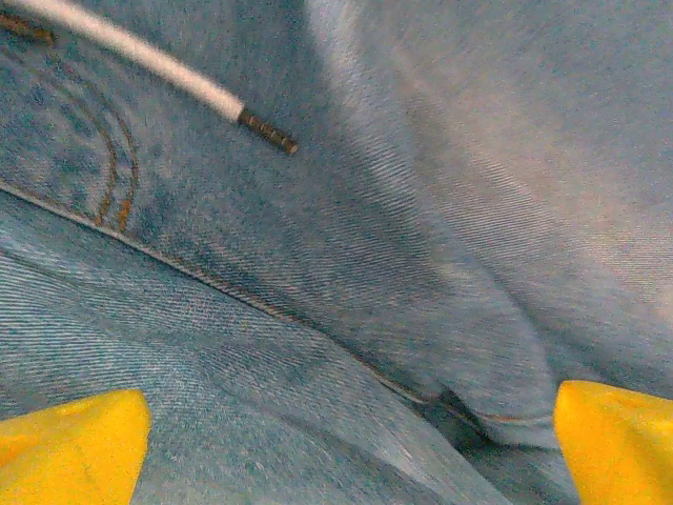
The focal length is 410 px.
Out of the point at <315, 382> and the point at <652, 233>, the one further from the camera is the point at <652, 233>.
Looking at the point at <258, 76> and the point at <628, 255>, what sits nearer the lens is the point at <258, 76>.
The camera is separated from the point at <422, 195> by 6.3 inches.
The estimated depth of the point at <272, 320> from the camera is 5.7 inches.
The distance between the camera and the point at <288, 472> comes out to 5.8 inches.
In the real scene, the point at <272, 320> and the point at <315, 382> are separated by 1.1 inches, point to point.
